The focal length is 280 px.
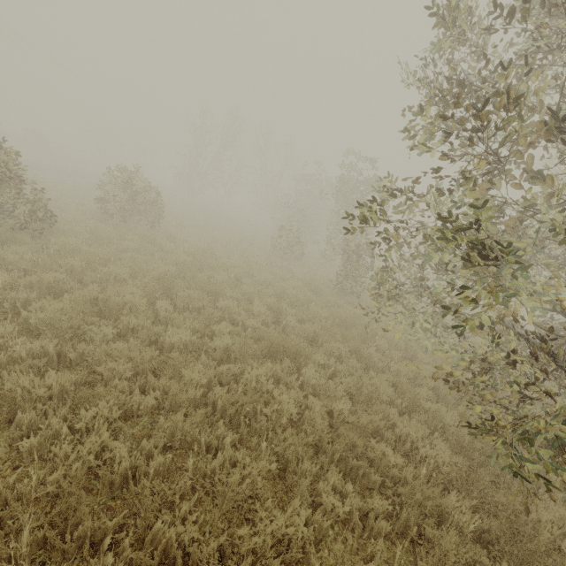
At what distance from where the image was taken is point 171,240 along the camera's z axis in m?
12.7

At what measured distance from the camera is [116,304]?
19.9 feet

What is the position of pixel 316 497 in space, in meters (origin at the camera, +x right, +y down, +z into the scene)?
(0.44, 2.84, 3.74)

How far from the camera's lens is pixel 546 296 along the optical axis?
11.0 ft

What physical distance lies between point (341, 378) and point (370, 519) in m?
3.25

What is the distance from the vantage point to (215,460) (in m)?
3.52

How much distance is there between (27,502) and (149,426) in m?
1.39

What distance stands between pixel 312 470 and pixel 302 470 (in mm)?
165

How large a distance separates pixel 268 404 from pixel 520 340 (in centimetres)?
429

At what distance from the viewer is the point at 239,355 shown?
565cm

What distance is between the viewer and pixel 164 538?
106 inches

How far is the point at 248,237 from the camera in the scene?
2025 centimetres

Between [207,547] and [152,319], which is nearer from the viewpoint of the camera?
[207,547]

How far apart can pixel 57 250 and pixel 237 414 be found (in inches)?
279

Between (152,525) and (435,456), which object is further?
(435,456)

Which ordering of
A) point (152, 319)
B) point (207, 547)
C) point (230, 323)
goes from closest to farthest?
point (207, 547) → point (152, 319) → point (230, 323)

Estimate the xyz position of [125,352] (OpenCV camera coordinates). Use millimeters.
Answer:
(-2517, 1107, 4512)

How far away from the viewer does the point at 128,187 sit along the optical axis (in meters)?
13.1

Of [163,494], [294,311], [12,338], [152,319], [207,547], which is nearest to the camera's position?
[207,547]

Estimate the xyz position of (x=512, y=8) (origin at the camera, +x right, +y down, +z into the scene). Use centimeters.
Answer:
(272, -326, 336)

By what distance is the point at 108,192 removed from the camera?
13.6 m

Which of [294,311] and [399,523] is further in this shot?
[294,311]
